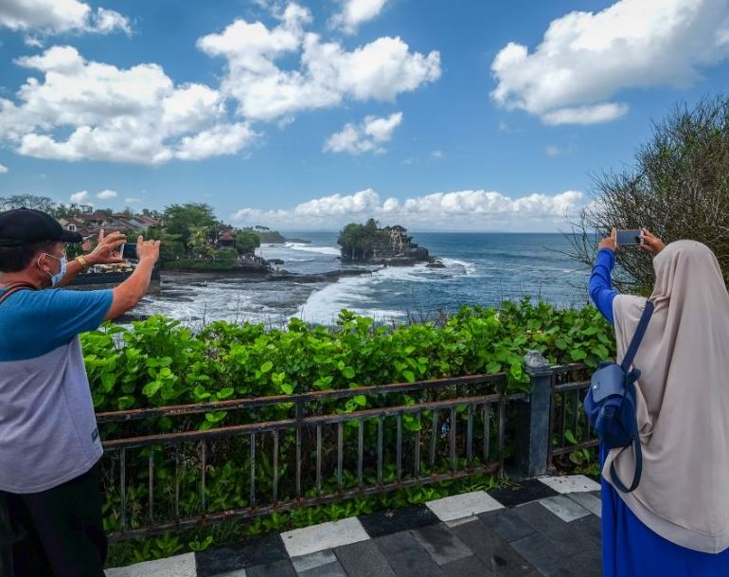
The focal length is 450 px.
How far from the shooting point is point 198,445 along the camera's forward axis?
314 cm

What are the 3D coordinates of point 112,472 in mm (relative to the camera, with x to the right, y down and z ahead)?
(-1622, 1181, 2881)

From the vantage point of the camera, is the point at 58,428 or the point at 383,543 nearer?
the point at 58,428

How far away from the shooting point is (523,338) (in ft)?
12.6

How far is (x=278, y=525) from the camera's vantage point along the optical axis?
3143 millimetres

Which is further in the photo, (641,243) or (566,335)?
(566,335)

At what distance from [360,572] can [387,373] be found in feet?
4.28

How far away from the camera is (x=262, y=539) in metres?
3.01

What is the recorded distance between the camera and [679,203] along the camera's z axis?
9.74 meters

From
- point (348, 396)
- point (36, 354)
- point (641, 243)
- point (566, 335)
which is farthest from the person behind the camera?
point (566, 335)

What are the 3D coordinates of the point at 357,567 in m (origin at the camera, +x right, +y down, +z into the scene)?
(-0.04, 1.69, 2.72)

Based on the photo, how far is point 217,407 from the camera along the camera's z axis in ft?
9.41

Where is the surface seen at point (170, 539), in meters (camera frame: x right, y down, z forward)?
(-1.29, 1.67, 2.98)

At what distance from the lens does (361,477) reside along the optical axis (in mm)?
3359

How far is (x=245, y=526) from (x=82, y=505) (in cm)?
141

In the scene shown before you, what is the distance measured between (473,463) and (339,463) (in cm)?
126

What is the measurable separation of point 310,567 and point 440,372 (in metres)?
1.66

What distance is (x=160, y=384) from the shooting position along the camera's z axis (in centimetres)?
278

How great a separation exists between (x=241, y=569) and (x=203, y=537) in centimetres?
46

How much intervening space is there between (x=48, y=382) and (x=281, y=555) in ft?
5.96

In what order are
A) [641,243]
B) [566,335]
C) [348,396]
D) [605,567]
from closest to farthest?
[605,567], [641,243], [348,396], [566,335]

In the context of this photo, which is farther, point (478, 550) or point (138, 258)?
point (478, 550)

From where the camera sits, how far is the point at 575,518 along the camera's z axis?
322 cm
